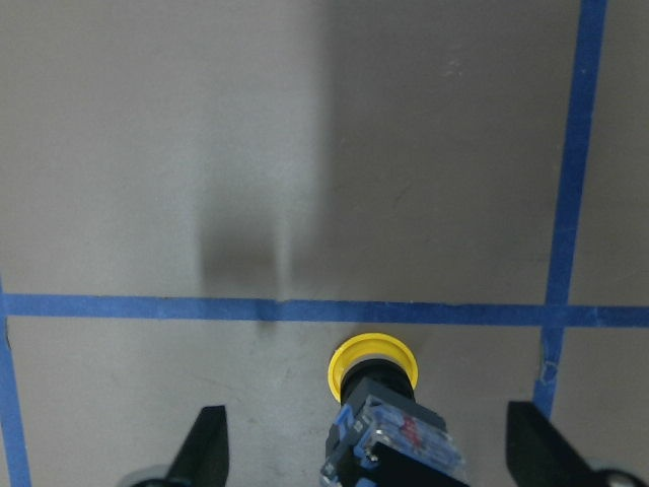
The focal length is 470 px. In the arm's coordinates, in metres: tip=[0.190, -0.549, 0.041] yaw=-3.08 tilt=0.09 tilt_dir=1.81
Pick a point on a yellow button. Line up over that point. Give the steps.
Yellow button: at (381, 407)
Where the gripper would land: (363, 414)
Gap right in the picture ≈ 0.004 m
Gap up in the picture ≈ 0.008 m
Picture right, in the arm's axes = (cos(yaw), sin(yaw)) = (cos(-3.08), sin(-3.08)) = (-0.998, -0.062)
Picture up, in the arm's axes = (-sin(yaw), cos(yaw)) = (0.062, -0.998)
Move = gap right × picture right + gap up × picture up = 0.004 × (-0.998, -0.062) + 0.008 × (0.062, -0.998) = (-0.003, -0.008) m
Target = tip + move = (0.190, -0.549) + (-0.003, -0.008) = (0.187, -0.557) m
Distance to move = √((-0.003)² + (-0.008)²) = 0.009 m
Lined up to begin with (within 0.02 m)? 0.009 < 0.02, so yes
